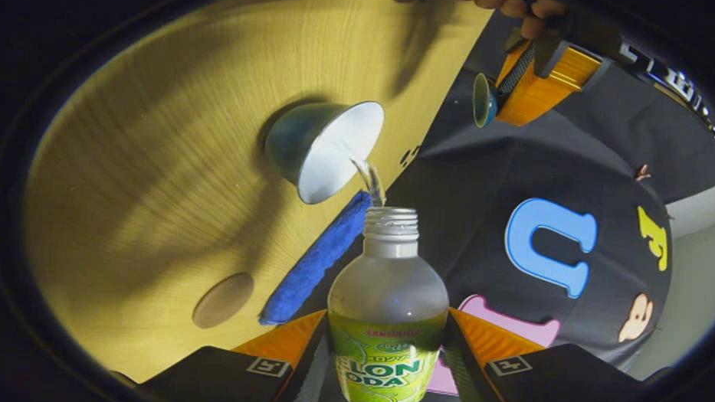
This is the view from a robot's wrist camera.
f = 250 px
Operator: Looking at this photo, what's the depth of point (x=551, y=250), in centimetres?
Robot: 42.0 cm
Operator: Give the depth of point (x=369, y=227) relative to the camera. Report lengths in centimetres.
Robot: 11.3 cm
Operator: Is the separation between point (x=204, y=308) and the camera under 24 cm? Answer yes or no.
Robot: yes
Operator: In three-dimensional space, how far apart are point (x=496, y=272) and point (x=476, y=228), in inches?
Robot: 4.8 in
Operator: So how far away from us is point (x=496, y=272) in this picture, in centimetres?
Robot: 42.7 cm
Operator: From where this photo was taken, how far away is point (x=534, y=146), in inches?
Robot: 20.0 in
